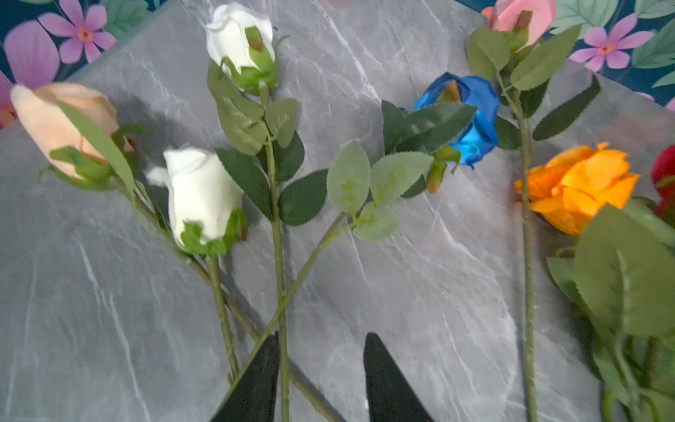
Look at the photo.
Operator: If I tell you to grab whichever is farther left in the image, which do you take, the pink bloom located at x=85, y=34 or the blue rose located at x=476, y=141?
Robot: the pink bloom
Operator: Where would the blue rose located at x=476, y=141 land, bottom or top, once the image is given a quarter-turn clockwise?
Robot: bottom
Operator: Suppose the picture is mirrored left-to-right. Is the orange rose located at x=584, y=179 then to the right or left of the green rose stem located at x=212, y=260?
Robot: left
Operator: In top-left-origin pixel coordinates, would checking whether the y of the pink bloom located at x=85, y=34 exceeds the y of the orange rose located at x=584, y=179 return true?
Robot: no
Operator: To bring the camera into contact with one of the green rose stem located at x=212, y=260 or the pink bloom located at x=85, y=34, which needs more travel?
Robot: the pink bloom
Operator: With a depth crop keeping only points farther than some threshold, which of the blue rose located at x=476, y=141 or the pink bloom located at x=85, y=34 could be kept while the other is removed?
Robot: the pink bloom
